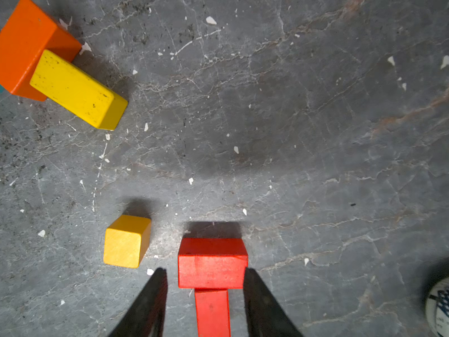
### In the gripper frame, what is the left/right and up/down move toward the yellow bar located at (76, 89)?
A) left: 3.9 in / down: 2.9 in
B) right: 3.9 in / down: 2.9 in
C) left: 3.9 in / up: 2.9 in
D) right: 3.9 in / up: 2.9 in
C) left: 3.9 in / up: 2.9 in

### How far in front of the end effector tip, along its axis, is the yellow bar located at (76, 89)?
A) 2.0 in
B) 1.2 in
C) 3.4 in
C) 3.4 in

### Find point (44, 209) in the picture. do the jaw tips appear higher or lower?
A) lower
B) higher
A) lower

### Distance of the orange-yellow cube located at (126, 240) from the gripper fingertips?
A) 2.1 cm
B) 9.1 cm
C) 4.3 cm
B) 9.1 cm

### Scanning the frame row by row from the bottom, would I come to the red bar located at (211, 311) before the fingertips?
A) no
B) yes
B) yes

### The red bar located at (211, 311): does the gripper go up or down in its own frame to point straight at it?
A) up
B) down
B) down

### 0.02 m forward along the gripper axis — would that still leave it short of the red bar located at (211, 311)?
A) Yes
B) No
A) Yes

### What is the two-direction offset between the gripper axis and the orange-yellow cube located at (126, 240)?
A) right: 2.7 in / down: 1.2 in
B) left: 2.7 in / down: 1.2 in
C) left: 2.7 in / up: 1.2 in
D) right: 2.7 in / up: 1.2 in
B) left: 2.7 in / down: 1.2 in

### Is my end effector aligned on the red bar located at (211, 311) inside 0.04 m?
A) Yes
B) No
B) No

